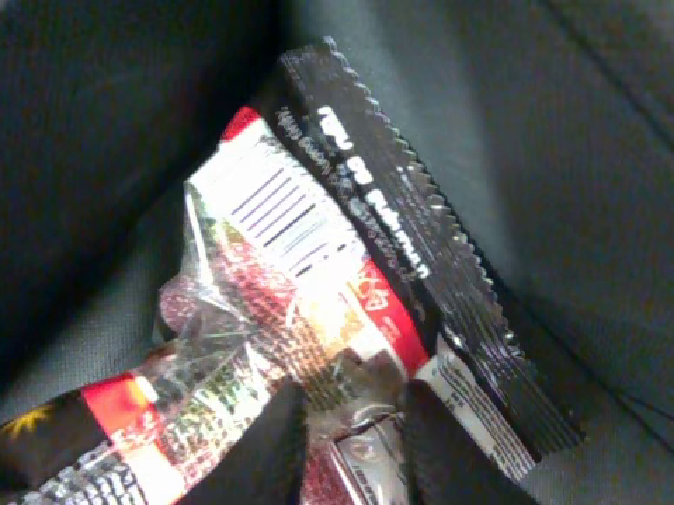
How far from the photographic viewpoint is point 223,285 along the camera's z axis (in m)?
0.096

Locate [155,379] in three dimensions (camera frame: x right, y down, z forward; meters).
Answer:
(-0.037, 0.026, 0.095)

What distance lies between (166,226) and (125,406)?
38 millimetres

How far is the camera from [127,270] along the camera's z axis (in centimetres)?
9.9

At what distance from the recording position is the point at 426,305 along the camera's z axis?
9.3cm

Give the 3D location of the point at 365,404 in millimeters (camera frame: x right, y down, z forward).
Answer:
(6, 32, 94)

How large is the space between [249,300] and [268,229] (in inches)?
0.61

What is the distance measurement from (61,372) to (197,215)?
0.046 meters

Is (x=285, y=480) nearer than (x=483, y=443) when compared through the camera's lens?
Yes

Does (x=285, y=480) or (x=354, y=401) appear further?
(x=354, y=401)

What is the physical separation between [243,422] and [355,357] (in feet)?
0.087

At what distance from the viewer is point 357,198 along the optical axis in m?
0.093

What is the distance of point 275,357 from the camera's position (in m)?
0.095

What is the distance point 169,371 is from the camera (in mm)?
95

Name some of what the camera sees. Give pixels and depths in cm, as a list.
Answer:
- crumpled snack wrapper (322, 366): 9.4 cm

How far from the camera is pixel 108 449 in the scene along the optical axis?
9.3 centimetres

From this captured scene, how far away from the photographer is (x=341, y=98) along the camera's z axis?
0.295ft
